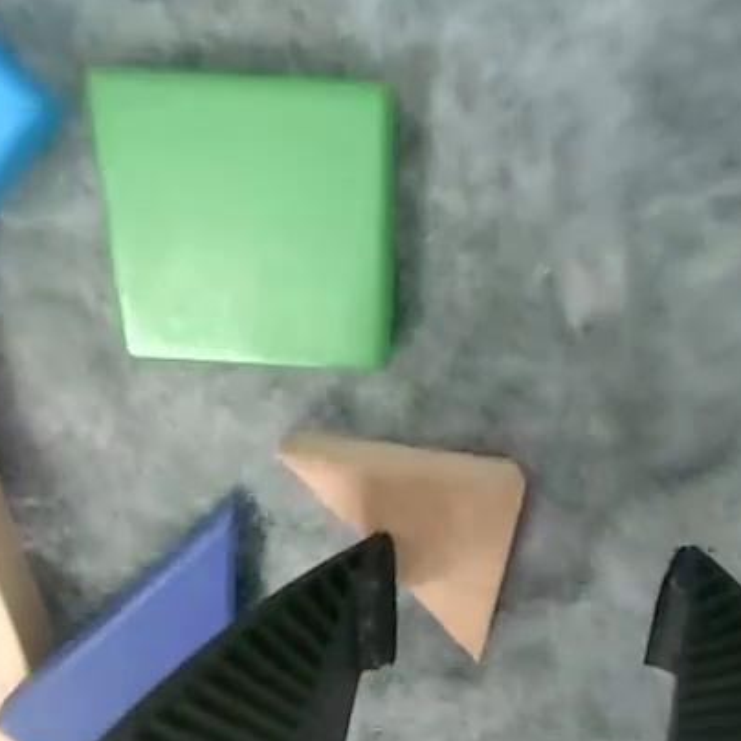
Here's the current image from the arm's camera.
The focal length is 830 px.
Prompt: the green square at (250, 186), width
Answer in a sentence.
Response: A grasp on the green square at (250, 186) requires a jaw opening of about 35 millimetres.

Prompt: How much distance separates the camera from the blue triangle at (180, 604)? Answer in a sentence.
Response: The distance between the camera and the blue triangle at (180, 604) comes out to 126 millimetres.

